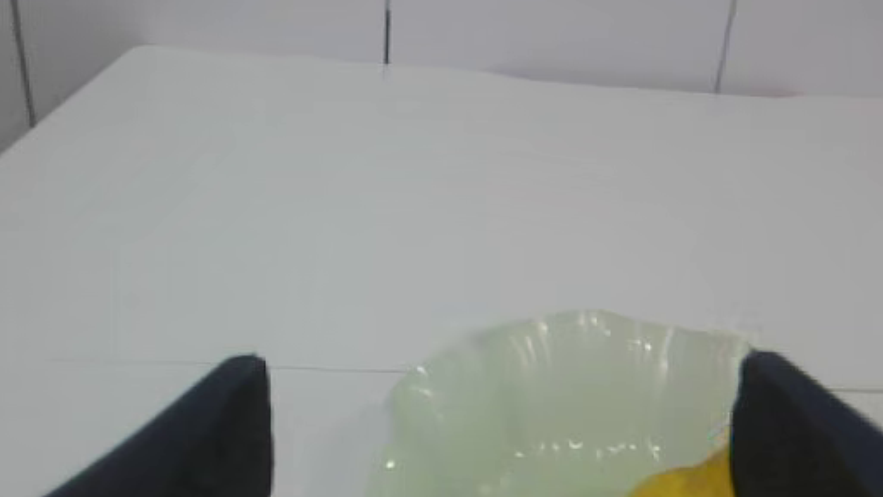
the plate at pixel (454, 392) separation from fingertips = 10 in
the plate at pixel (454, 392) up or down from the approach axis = down
